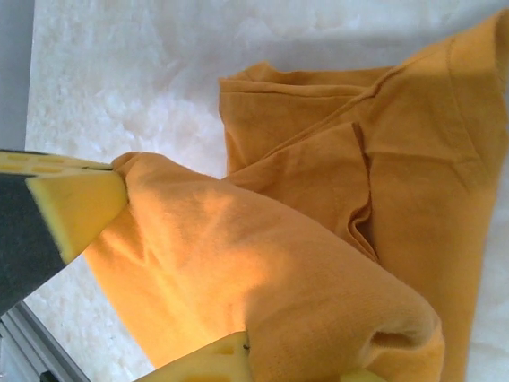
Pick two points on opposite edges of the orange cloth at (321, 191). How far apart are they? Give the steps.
Physical size ~ 16.6 cm
Edges: (126, 154), (488, 223)
Size in pixels = sqrt((488 - 126)**2 + (223 - 154)**2) = 369 px
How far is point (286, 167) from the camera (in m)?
0.215
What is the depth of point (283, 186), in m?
0.218
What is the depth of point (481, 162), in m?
0.151
